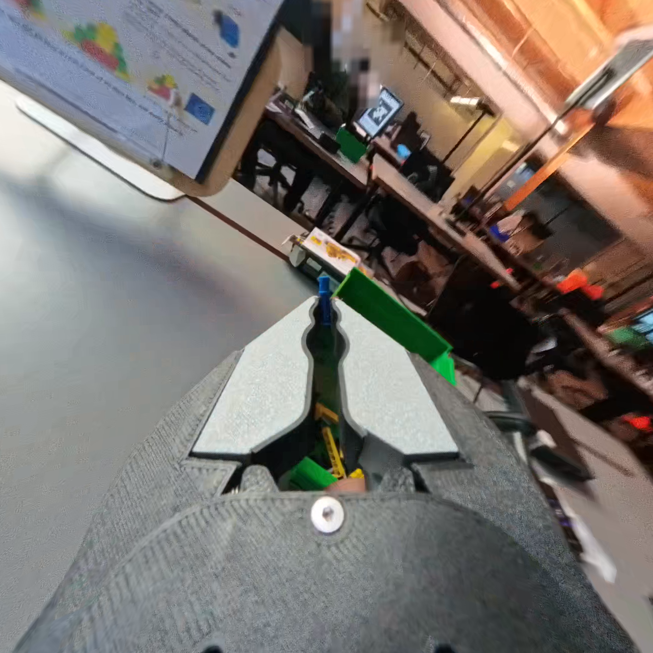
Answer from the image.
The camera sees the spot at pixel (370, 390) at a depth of 8.0 centimeters.
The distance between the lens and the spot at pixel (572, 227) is 496.3 centimeters.
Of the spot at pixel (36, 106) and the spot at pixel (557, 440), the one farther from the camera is the spot at pixel (557, 440).
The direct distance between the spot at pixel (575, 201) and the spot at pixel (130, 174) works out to 670.4 centimeters.
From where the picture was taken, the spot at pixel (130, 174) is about 40.5 centimeters away.
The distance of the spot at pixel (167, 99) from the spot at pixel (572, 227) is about 672.6 centimeters.
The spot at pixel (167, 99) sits 34.4 centimeters from the camera.
